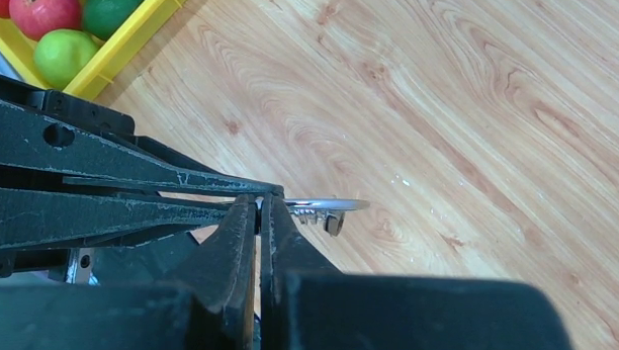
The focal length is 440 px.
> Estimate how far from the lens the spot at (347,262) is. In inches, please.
18.4 in
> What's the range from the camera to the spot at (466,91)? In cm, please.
47.4 cm
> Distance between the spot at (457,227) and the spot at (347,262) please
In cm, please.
11.7 cm
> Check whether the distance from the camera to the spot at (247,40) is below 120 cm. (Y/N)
Y
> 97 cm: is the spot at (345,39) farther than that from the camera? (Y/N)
N
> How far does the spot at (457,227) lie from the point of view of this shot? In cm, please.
46.3 cm
